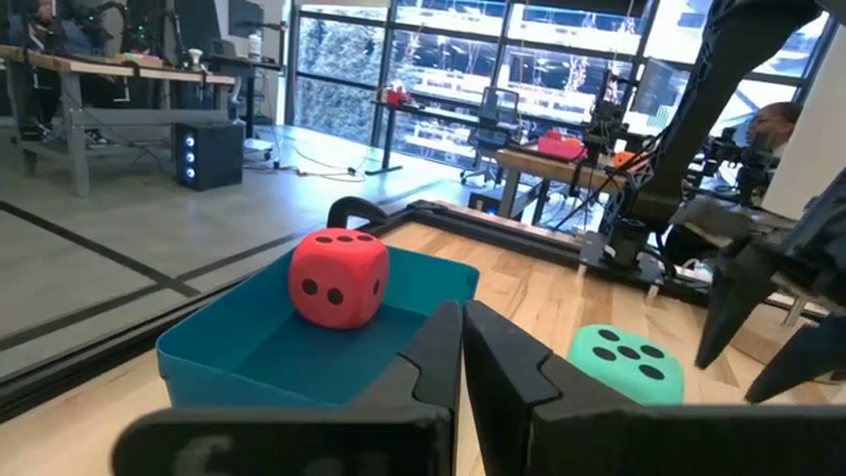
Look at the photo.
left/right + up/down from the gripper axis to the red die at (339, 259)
left 0.091 m, then down 0.095 m

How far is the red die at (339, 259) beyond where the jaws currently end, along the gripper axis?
around 0.270 m

